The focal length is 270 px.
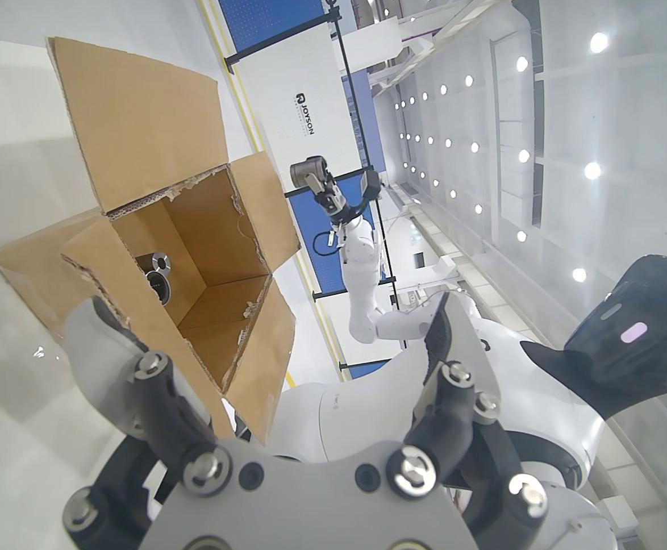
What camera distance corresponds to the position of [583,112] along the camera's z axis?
3.80m

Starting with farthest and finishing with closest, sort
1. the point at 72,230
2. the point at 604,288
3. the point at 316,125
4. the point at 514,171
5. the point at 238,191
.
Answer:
the point at 514,171
the point at 604,288
the point at 316,125
the point at 238,191
the point at 72,230

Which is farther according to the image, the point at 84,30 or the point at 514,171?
the point at 514,171

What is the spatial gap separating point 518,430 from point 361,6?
6068 millimetres

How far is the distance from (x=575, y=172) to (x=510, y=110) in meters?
1.60

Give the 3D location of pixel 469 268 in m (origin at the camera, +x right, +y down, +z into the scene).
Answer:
(3.157, -0.148, 6.528)

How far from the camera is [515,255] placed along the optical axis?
18.640 ft

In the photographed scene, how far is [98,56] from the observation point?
6.96 inches

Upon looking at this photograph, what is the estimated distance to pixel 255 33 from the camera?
2519mm

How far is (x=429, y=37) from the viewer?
520.2cm

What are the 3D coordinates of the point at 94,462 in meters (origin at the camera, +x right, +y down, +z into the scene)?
(-0.286, 0.226, 0.277)

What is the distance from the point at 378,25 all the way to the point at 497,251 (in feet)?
15.65

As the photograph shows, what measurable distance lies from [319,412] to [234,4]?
11.483 ft

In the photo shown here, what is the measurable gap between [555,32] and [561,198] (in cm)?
237.8

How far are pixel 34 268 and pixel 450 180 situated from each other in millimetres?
7733

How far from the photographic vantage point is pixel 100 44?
3.600ft

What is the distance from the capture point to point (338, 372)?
13.558 ft

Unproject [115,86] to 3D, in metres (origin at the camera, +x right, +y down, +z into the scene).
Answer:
(-0.174, -0.153, 0.197)

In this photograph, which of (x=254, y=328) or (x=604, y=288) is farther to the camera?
(x=604, y=288)

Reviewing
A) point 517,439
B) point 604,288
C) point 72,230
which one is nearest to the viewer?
point 72,230

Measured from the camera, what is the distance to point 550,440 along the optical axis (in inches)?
14.21

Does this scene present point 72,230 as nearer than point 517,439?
Yes

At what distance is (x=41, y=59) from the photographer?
0.30m
